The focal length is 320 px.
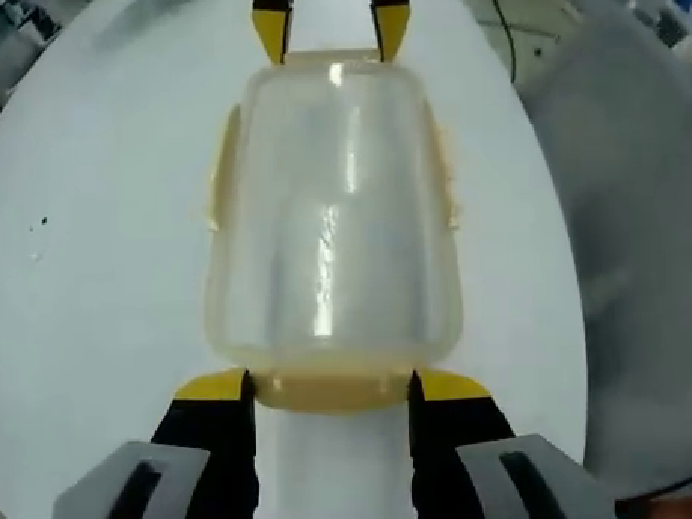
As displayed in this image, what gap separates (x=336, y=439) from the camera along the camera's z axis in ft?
0.658

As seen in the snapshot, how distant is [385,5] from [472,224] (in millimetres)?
178

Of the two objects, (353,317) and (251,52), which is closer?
(353,317)

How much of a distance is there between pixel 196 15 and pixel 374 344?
1.929ft

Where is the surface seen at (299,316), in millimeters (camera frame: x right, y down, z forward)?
(-24, 30, 167)

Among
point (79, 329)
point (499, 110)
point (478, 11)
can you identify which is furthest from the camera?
point (478, 11)

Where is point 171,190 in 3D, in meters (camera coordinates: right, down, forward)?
(-0.169, -0.063, 0.271)

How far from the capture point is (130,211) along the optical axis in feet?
0.875

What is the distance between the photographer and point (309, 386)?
11.5 centimetres

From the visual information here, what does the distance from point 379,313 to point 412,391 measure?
67 millimetres

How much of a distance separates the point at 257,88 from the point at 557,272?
280 mm

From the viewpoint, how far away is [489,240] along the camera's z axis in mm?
243

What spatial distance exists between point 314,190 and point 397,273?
6.7cm

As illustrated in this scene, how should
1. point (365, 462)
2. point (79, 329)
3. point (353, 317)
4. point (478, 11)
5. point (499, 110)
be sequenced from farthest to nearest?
point (478, 11) → point (499, 110) → point (79, 329) → point (365, 462) → point (353, 317)

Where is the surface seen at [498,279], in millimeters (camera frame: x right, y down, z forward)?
(120, 19, 232)

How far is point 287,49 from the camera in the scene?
16.8 centimetres

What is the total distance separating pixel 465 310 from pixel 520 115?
22.3 centimetres

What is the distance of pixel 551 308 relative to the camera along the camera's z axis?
0.222 metres

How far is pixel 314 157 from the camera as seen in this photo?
0.611 feet

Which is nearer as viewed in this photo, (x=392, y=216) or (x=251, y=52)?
(x=392, y=216)

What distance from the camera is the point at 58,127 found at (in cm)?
33.2

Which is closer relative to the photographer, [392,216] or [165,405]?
[392,216]

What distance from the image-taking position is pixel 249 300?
168mm
